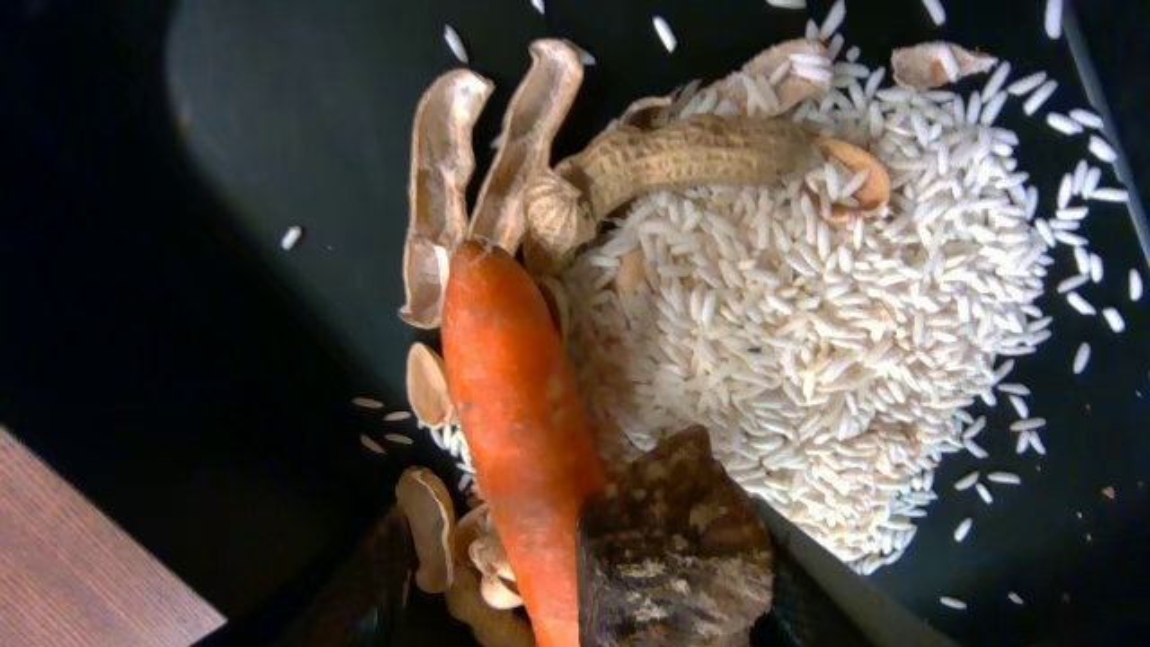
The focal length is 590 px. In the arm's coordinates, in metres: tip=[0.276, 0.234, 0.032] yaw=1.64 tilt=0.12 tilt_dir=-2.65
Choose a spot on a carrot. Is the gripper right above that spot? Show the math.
Carrot: at (509, 369)
Going straight down, the gripper lands at: (572, 504)
Gap right in the picture ≈ -0.010 m
Gap up in the picture ≈ 0.025 m
Picture right, in the arm's axes = (cos(yaw), sin(yaw)) = (cos(1.64), sin(1.64)) = (-0.069, 0.998)
Picture up, in the arm's axes = (-sin(yaw), cos(yaw)) = (-0.998, -0.069)
Move = gap right * picture right + gap up * picture up = -0.010 * (-0.069, 0.998) + 0.025 * (-0.998, -0.069) = (-0.024, -0.012) m
Target = tip + move = (0.276, 0.234) + (-0.024, -0.012) = (0.252, 0.222) m
Distance to move = sqrt((-0.024)^2 + (-0.012)^2) = 0.027 m
Lined up (within 0.02 m)? 0.027 >= 0.02, so no
